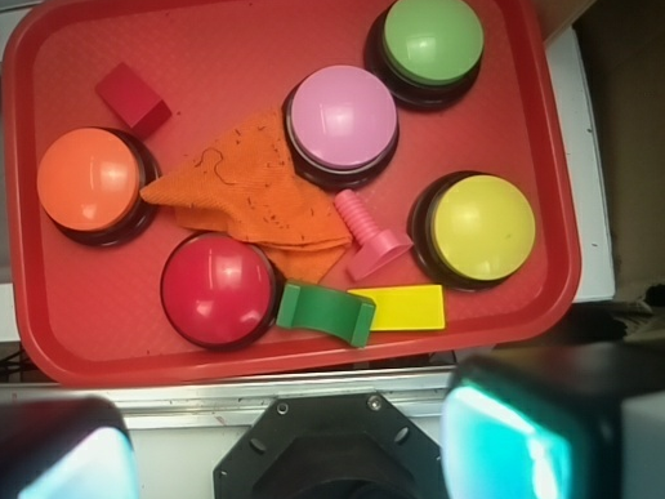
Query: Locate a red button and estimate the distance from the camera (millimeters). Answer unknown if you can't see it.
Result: (x=217, y=288), 264 millimetres
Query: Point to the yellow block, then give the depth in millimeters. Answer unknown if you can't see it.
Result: (x=406, y=307), 296 millimetres
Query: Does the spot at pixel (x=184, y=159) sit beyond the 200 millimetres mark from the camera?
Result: Yes
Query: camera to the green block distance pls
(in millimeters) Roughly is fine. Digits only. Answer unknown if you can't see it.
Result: 279
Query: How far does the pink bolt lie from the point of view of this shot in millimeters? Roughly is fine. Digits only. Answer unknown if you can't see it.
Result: 289
